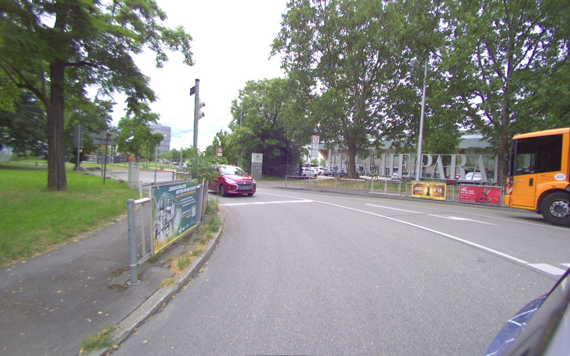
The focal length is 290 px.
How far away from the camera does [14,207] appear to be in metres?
6.18

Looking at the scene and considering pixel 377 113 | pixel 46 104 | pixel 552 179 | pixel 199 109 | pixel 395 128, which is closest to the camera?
pixel 199 109

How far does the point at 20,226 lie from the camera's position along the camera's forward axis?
4972 millimetres

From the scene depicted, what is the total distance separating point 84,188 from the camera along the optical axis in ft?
34.6

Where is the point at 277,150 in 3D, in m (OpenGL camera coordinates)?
(-0.47, 2.86, -37.03)

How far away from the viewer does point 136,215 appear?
3510 mm

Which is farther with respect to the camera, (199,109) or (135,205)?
(199,109)

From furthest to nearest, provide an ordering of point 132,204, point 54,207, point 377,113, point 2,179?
point 377,113 → point 2,179 → point 54,207 → point 132,204

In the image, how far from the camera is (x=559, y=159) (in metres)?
8.67

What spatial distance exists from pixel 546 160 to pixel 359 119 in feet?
66.6

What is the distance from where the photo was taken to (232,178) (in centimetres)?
1359

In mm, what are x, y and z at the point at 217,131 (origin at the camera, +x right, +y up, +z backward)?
(-10842, 6954, -49917)

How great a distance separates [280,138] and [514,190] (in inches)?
1146

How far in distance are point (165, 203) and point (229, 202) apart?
7185 mm

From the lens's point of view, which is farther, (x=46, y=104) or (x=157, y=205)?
(x=46, y=104)

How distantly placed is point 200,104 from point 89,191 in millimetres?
5300

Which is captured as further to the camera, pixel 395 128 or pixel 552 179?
pixel 395 128

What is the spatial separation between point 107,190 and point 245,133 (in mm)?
24499

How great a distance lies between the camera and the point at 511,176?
1027 centimetres

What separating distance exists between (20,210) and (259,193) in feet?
33.3

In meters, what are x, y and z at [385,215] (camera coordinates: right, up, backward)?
(3.26, -1.22, -9.20)

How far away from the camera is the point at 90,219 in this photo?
235 inches

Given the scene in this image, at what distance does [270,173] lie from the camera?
42326 mm
